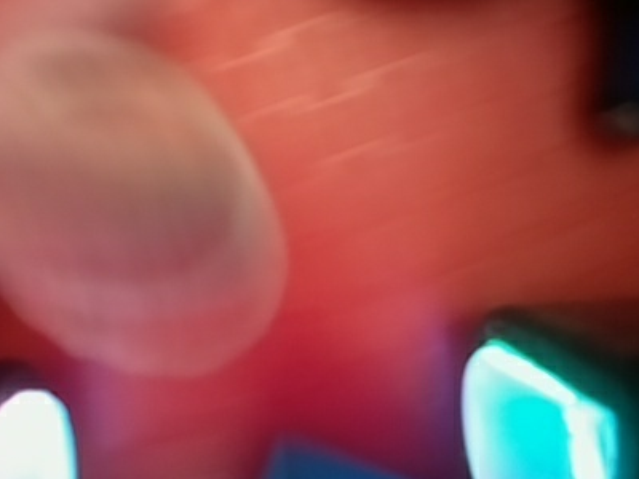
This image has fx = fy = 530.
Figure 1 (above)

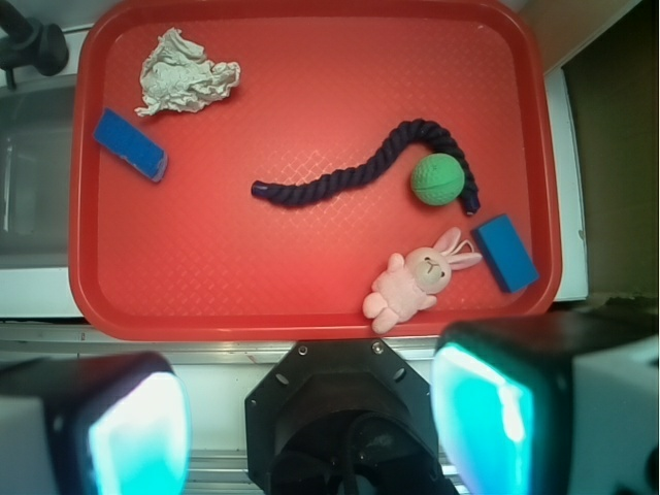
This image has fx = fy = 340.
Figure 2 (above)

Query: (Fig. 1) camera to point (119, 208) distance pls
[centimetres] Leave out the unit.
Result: 6
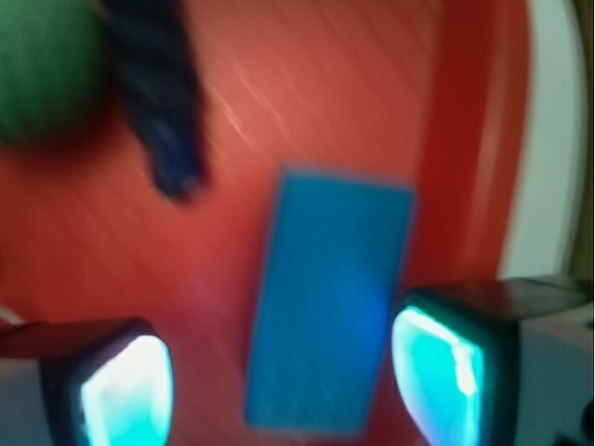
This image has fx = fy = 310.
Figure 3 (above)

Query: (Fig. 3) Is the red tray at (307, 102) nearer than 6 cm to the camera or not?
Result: no
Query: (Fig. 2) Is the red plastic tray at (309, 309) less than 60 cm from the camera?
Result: yes
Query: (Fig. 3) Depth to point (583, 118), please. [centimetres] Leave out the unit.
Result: 9
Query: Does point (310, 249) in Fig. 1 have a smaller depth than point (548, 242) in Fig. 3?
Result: yes
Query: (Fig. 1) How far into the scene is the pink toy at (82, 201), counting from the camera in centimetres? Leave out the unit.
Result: 6
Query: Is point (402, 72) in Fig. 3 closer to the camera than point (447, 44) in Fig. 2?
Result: yes
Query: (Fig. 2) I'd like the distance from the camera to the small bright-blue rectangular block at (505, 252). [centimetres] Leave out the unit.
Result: 28
